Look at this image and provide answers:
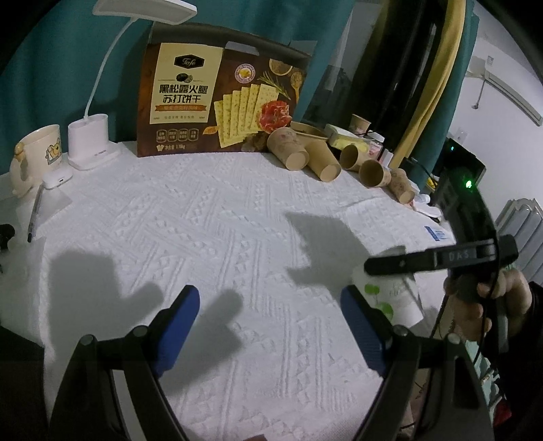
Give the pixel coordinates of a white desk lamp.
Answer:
(90,142)

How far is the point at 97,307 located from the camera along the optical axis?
0.430 ft

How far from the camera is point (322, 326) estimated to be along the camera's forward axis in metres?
0.190

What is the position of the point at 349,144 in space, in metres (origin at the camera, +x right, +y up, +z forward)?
(0.234, 0.251, 0.547)

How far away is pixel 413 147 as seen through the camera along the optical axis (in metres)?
0.954

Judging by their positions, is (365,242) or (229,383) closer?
(229,383)

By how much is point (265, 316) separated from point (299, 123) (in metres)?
0.597

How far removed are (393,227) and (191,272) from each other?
39.4cm

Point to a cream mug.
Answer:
[37, 153]

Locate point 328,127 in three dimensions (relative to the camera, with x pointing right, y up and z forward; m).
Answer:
(0.180, 0.313, 0.571)

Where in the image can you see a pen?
(34, 217)

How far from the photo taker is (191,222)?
0.803ft

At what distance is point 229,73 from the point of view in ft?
0.974

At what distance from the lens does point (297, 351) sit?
16.4 cm

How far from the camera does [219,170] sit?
0.358 metres

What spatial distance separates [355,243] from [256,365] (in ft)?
0.773

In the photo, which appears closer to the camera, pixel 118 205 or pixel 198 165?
pixel 118 205

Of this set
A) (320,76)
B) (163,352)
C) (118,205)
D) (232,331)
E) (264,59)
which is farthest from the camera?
(320,76)

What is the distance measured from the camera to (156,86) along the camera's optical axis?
0.252 m

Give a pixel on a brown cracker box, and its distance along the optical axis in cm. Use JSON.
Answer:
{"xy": [224, 98], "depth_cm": 33.2}

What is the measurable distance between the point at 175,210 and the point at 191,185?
0.217 ft

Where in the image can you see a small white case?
(58, 178)
